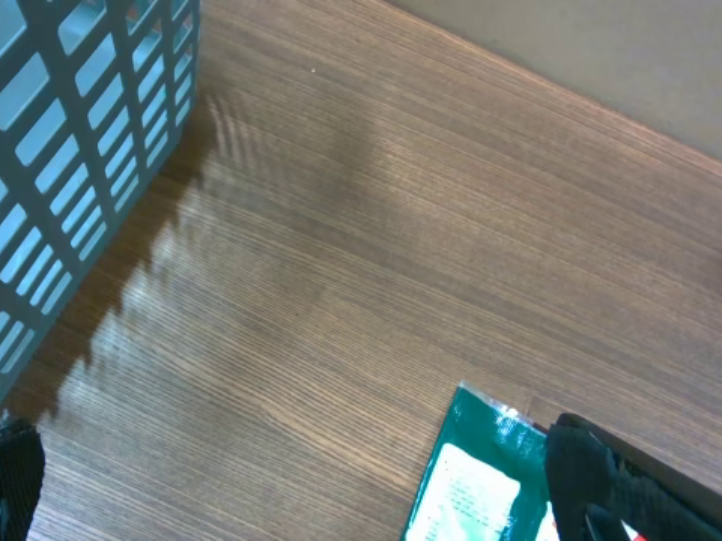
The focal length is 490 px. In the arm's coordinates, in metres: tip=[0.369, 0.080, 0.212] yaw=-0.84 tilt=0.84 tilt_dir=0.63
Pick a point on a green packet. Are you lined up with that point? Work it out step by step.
Green packet: at (482, 495)
Where the gripper would land if lowered vertically: (255, 456)
Error right in the image ≈ 0.141 m
Error up in the image ≈ -0.023 m
Image right, in the arm's axes = (cos(yaw), sin(yaw)) = (cos(-0.84), sin(-0.84)) = (0.667, -0.745)
Image up, in the arm's axes = (-sin(yaw), cos(yaw)) = (0.745, 0.667)
Move = error right × image right + error up × image up = 0.141 × (0.667, -0.745) + (-0.023) × (0.745, 0.667) = (0.077, -0.120) m
Target = tip + move = (0.369, 0.080) + (0.077, -0.120) = (0.446, -0.040) m
Length of the move = √(0.077² + (-0.120)²) = 0.143 m
Lined up (within 0.02 m)? 0.143 ≥ 0.02, so no
